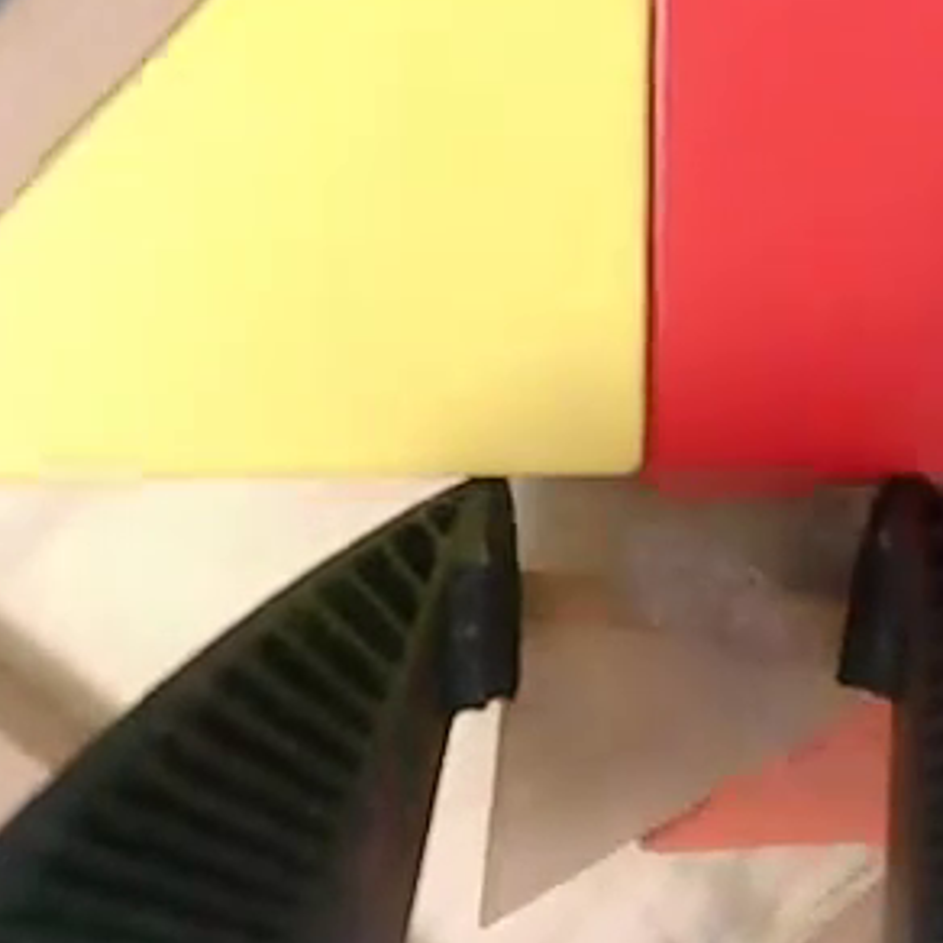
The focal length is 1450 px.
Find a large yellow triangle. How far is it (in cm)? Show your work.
Position in the image: (337, 243)
Edges: (196, 11), (642, 438)
Size in pixels = √((642 − 196)² + (438 − 11)²) = 617 px
True size ≈ 4.9 cm
Depth = focal length × true size ÷ size in pixels = 1450 × 4.9 ÷ 617 = 11.5 cm
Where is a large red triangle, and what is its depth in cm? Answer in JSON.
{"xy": [934, 259], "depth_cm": 12.3}
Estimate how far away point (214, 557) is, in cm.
13.1
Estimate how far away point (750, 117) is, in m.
0.119
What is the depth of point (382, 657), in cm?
10.5
